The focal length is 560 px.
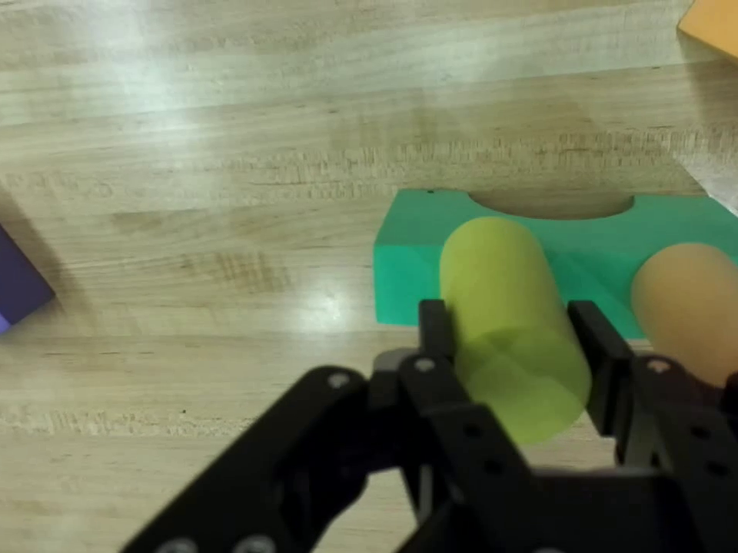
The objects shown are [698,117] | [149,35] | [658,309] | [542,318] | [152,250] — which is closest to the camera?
[542,318]

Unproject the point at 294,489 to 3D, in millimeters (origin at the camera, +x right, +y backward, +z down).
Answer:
(-12, -94, 35)

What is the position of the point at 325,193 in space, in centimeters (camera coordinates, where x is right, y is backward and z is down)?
(-2.2, -29.4, -4.3)

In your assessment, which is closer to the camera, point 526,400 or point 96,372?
point 526,400

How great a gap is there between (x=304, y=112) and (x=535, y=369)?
0.617 feet

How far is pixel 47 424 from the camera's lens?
16.00 inches

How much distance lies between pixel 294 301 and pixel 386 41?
5.83 inches

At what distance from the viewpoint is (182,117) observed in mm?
292

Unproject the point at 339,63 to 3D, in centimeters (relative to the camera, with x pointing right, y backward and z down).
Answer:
(-1.4, -26.6, -10.0)

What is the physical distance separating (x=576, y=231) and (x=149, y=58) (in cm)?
21.7

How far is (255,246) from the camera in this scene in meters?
0.315

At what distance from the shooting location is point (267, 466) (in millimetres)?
93

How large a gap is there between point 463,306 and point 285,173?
0.167 m

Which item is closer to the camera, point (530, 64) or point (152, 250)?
point (530, 64)

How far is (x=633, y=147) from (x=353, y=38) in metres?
0.139

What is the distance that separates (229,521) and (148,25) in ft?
0.858

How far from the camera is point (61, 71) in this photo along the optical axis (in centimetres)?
29.5

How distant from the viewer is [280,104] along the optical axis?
279 mm

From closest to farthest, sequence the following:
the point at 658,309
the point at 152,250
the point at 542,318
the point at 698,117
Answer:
the point at 542,318 < the point at 658,309 < the point at 698,117 < the point at 152,250

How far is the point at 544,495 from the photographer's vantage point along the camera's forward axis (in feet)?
0.253

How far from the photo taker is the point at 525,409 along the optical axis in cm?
14.3

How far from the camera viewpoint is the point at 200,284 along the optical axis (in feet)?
1.093

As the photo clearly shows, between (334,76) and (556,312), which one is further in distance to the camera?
(334,76)
